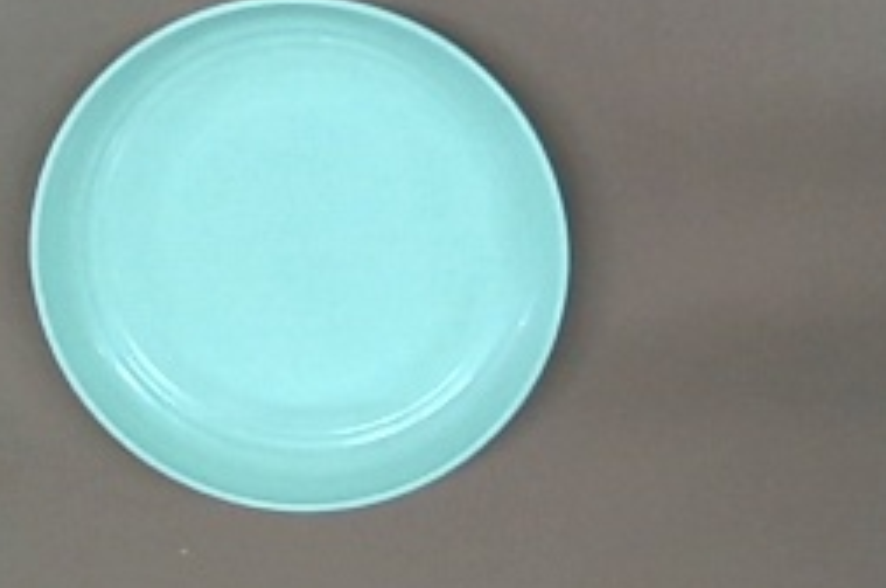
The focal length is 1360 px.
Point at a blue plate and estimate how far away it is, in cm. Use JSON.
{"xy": [302, 246], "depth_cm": 52.0}
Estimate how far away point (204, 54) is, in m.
0.50
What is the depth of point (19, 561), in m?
0.56
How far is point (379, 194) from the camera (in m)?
0.51
